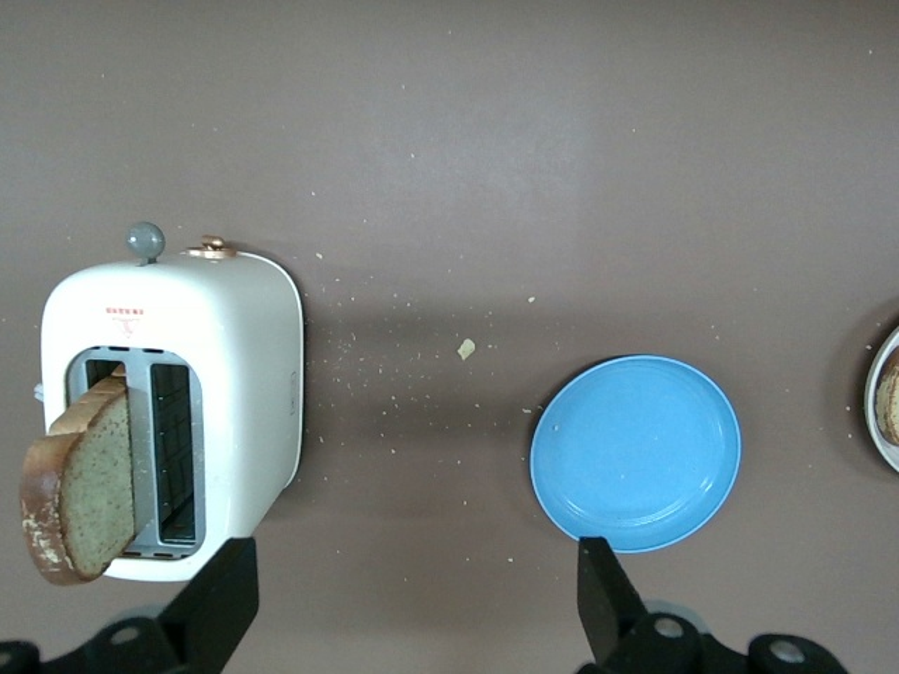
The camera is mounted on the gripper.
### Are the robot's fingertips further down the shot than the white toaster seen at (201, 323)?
yes

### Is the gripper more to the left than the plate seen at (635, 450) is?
yes

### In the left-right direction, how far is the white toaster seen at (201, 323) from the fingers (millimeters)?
148 mm to the left

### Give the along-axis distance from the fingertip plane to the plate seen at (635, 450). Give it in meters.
0.353 m

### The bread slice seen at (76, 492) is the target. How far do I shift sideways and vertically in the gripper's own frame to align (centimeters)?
20.2 cm to the left and 3.3 cm down

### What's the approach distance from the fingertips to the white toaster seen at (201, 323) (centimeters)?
18.1 cm

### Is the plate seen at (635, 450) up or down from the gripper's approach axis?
down

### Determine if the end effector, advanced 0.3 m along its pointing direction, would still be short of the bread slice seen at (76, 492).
no

